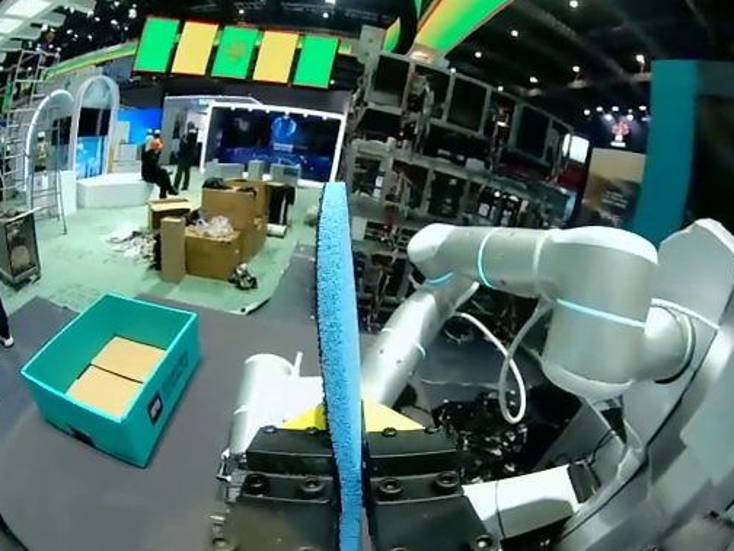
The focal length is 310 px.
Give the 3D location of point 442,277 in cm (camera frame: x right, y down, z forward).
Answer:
(14.9, 0.4, 60.1)

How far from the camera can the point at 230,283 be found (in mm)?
2772

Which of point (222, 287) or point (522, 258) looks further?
point (222, 287)

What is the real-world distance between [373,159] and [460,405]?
5.932 ft

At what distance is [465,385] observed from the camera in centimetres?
197.6

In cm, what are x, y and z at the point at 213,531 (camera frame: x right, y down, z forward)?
(-24.5, 40.4, 31.6)

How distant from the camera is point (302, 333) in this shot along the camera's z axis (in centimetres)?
95.6

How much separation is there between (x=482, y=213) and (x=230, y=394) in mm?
2296

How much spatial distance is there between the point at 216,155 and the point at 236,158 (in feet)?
1.561

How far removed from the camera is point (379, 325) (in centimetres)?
256.1

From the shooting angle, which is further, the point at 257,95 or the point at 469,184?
the point at 257,95

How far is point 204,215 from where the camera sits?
2.712 metres

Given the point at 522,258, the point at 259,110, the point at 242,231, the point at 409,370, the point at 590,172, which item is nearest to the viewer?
the point at 522,258

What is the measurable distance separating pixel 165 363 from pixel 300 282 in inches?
105.54

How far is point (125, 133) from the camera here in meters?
4.425

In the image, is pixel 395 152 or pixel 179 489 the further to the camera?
pixel 395 152

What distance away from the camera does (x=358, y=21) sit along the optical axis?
441.2 cm

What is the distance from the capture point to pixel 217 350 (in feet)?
2.507

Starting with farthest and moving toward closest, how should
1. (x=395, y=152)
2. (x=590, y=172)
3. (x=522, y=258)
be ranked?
(x=590, y=172) > (x=395, y=152) > (x=522, y=258)

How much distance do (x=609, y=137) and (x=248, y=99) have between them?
6.737 m

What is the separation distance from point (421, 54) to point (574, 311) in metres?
5.008

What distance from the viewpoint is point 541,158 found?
7.043 ft

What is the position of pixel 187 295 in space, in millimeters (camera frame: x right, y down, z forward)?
(-1572, 161, 2372)
